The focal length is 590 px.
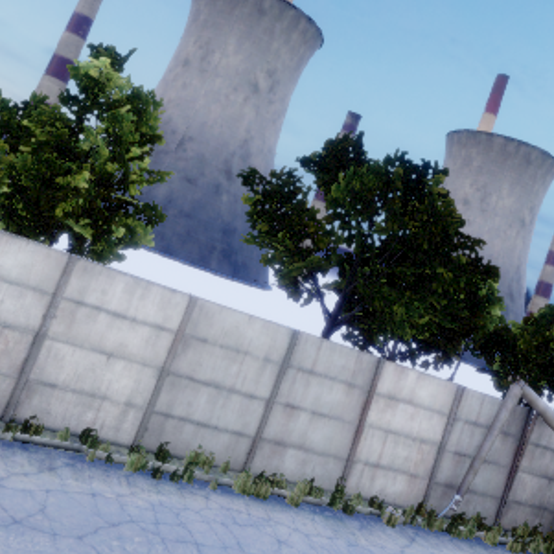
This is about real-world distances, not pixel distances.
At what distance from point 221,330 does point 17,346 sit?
4.52 m

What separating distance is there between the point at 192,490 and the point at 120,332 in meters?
3.75

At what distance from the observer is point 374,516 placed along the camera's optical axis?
53.6ft

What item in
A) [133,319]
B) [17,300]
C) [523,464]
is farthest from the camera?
[523,464]

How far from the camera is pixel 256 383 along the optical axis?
50.5 ft

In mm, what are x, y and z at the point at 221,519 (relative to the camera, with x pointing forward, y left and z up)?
(12814, 1087, -4773)

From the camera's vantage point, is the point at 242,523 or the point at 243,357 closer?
the point at 242,523

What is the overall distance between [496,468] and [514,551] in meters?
2.20

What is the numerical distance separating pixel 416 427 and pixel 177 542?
8524mm

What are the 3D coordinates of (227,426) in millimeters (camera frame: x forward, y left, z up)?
(15291, 1197, -3545)

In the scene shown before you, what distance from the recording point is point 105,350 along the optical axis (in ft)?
45.4

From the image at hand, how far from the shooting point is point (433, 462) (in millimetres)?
17991

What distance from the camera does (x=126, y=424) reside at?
14.3m

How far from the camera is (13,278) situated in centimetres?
1282

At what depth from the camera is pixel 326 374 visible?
16271 mm

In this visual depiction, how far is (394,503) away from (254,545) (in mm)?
6611

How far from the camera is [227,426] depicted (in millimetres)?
15291

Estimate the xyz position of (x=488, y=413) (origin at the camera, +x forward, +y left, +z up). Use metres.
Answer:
(18.45, -6.42, -3.98)

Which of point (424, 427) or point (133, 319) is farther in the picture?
point (424, 427)

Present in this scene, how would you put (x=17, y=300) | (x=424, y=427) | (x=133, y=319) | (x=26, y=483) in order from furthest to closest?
(x=424, y=427)
(x=133, y=319)
(x=17, y=300)
(x=26, y=483)

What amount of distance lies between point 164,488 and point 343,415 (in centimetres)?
543

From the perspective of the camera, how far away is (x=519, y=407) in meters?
18.9
